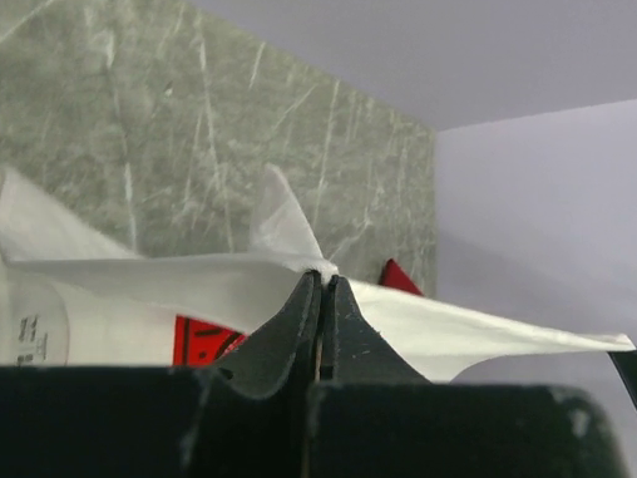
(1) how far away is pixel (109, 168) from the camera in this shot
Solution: 409 millimeters
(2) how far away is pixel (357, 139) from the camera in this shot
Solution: 716 millimeters
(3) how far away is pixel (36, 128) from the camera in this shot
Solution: 364 millimeters
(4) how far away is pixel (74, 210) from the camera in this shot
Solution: 385 millimeters
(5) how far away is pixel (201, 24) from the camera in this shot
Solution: 488 millimeters
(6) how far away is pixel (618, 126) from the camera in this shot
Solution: 776 millimeters
